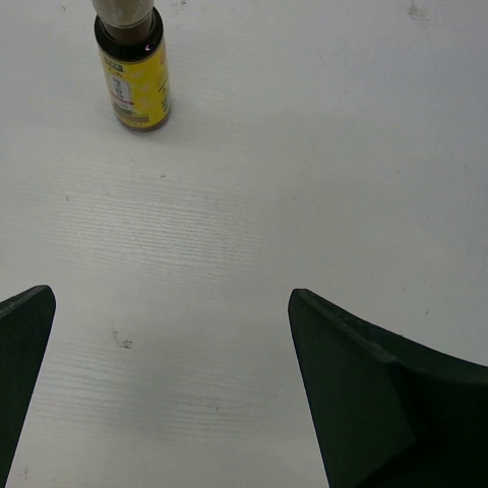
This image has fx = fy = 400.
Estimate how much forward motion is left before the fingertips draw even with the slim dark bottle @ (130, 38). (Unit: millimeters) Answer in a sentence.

The forward offset of the slim dark bottle @ (130, 38) from the gripper's fingertips along the gripper's axis is 123 mm.

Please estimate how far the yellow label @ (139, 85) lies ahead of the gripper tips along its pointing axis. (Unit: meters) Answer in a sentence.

To be level with the yellow label @ (139, 85), the gripper must still advance 0.142 m.

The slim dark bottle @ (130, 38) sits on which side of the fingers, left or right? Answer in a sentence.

To center on the slim dark bottle @ (130, 38), the arm must translate left.

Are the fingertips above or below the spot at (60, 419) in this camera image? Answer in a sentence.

The fingertips appear above the spot at (60, 419) in the camera image.

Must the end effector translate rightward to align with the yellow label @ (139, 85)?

no

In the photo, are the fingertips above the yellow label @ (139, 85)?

No.

